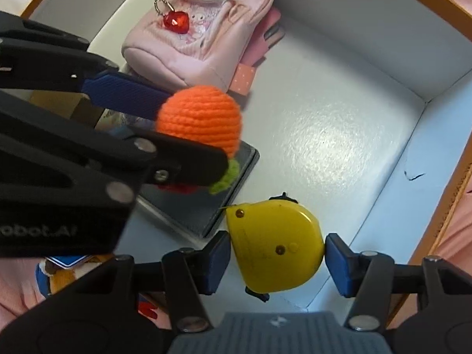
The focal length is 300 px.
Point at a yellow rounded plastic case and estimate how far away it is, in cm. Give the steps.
Pixel: (280, 242)
Opposite edges: (265, 200), (291, 289)
Span in pixels = √((291 − 265)² + (289 − 200)²) = 93 px
Actual span ≈ 4.6 cm
Depth = focal length × actual span / span in pixels = 300 × 4.6 / 93 = 14.8 cm
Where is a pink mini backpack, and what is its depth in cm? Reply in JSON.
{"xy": [202, 39], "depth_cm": 17.4}
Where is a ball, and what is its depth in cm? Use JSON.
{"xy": [202, 119], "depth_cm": 11.8}
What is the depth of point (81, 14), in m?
0.183
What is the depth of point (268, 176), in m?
0.227
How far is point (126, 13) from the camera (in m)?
0.215
